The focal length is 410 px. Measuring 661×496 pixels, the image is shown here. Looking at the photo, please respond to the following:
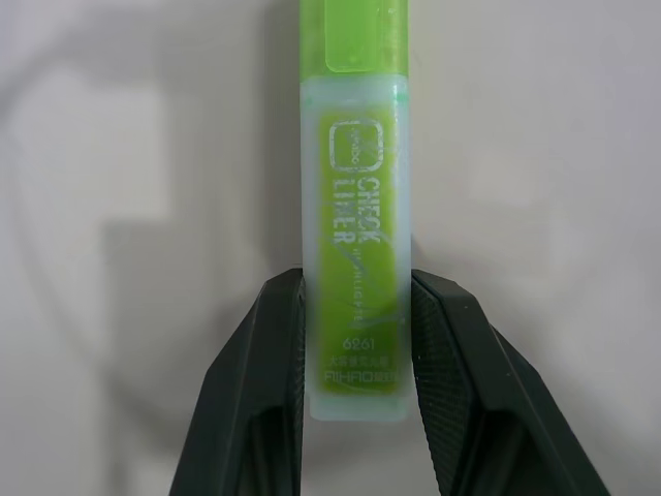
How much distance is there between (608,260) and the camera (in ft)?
0.327

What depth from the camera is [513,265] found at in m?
0.103

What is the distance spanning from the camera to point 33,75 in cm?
11.8

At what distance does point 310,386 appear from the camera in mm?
90

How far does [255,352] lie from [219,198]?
2.39 inches

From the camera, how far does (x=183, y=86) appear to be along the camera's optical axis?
115 mm

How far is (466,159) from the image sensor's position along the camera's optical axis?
0.337 ft

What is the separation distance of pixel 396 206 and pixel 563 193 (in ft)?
0.160

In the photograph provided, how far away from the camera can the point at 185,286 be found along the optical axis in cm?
11.7

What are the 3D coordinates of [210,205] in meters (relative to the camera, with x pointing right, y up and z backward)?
(-0.034, 0.013, -0.115)

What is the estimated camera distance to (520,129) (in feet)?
0.332

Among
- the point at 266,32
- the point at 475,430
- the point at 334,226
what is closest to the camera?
the point at 475,430

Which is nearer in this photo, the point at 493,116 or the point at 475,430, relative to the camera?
the point at 475,430

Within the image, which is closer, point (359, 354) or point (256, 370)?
point (256, 370)

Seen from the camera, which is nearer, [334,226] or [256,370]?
[256,370]

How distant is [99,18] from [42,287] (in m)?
0.082

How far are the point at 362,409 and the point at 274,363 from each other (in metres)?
0.034

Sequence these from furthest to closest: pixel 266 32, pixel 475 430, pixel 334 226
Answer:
1. pixel 266 32
2. pixel 334 226
3. pixel 475 430

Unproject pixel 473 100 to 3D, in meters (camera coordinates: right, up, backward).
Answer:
(0.036, 0.037, -0.102)

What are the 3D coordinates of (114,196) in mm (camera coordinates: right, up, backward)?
(-64, 16, -119)

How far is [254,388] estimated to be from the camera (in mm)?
61

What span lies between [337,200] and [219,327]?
55 mm

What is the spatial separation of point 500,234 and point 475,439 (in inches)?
2.26
